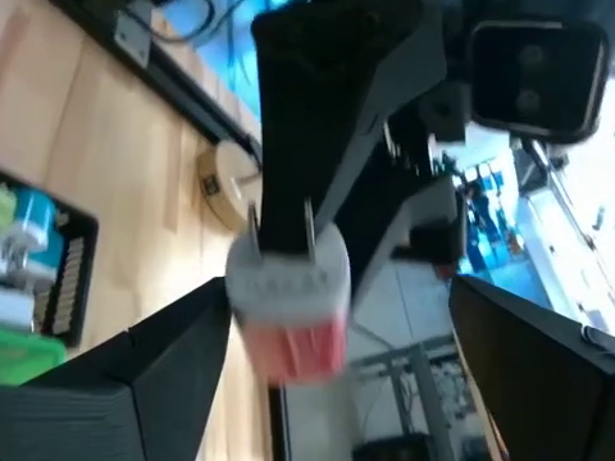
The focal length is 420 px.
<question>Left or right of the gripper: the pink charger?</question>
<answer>left</answer>
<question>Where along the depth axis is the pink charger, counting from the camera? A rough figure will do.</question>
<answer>96 mm</answer>
